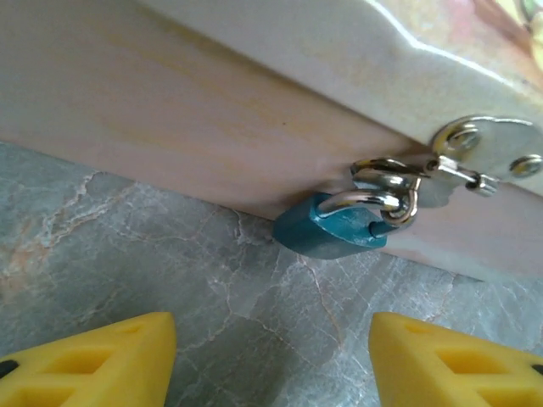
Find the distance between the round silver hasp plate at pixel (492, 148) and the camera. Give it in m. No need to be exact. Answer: Maybe 0.06 metres.
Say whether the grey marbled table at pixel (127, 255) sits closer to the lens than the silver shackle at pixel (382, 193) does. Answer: nope
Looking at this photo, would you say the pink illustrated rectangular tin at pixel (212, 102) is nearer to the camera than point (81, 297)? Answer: yep
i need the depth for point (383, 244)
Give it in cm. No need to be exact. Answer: I'd say 10 centimetres.
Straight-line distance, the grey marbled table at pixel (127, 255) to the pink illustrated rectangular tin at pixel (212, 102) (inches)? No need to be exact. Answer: 2 inches or so.
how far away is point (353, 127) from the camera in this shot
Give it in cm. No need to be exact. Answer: I'd estimate 6 centimetres.
